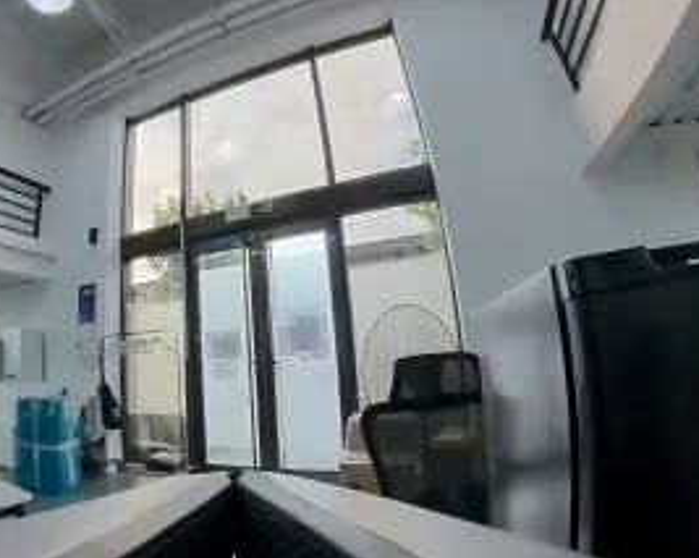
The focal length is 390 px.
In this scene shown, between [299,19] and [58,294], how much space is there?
4.215 metres

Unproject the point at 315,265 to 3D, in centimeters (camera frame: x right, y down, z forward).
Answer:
(-30.6, -12.2, 365.1)

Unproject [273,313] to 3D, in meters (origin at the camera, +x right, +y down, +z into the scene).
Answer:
(-0.701, 0.321, 3.660)

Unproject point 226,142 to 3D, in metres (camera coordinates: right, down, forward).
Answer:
(-1.309, -1.532, 4.101)

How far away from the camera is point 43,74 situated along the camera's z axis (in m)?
4.071

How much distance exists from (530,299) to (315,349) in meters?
3.224

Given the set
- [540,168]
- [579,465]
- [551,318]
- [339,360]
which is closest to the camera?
[579,465]

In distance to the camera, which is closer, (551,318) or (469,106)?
(551,318)

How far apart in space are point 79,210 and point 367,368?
3.801 meters

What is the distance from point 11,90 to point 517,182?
5831mm

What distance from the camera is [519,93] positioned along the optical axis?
317.0cm

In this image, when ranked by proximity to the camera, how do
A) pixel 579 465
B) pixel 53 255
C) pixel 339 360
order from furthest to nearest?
pixel 53 255 → pixel 339 360 → pixel 579 465

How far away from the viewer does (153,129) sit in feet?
14.405

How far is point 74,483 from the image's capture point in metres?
2.806

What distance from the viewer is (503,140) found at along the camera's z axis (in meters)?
3.162

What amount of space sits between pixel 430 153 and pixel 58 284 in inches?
170.86

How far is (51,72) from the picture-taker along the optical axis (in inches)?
165.30

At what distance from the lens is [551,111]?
3087mm

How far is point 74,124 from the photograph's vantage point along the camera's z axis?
14.141 feet

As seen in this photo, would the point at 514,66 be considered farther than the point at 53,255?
No

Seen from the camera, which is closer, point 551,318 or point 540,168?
point 551,318

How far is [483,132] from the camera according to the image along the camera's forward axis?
3218 mm

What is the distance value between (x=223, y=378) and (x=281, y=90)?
10.240 ft
